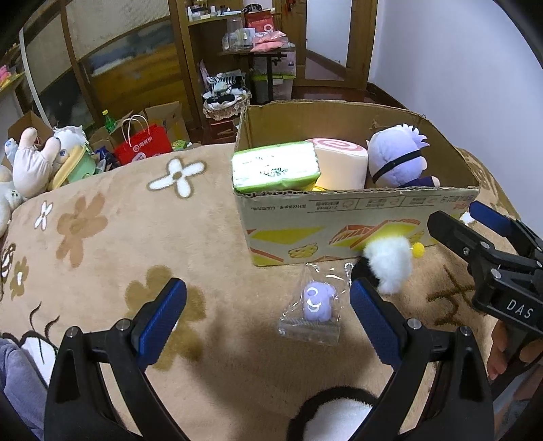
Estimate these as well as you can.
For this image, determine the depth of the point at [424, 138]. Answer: 15.5 cm.
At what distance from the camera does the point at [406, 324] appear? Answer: 6.4 cm.
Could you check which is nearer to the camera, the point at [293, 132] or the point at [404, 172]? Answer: The point at [404, 172].
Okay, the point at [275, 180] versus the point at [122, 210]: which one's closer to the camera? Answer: The point at [275, 180].
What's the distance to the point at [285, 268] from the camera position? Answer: 21.1 cm.
